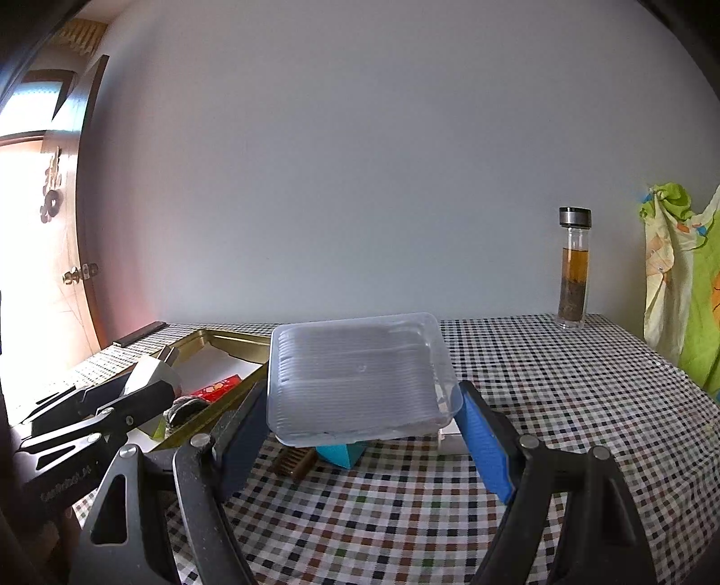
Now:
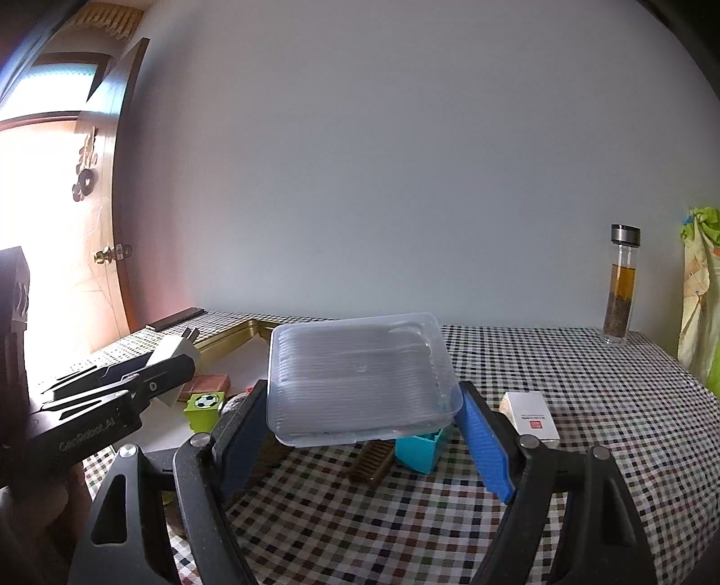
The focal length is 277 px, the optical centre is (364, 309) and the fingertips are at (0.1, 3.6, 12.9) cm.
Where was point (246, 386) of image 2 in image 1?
[196, 392]
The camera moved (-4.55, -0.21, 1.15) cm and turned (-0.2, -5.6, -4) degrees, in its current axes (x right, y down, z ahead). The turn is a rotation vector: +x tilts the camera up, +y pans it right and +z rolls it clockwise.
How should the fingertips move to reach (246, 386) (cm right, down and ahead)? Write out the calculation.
In image 1: (196, 392)
Lens distortion: too large to triangulate
Depth ≈ 28.2 cm
Right of the camera ≈ -13.2 cm
Down from the camera ≈ 8.6 cm
From the fingertips = (right, down, depth) - fingertips = (-13.2, 8.6, 28.2) - (0.1, 3.6, 12.9) = (-13.3, 5.0, 15.3) cm
Between the fingers? no
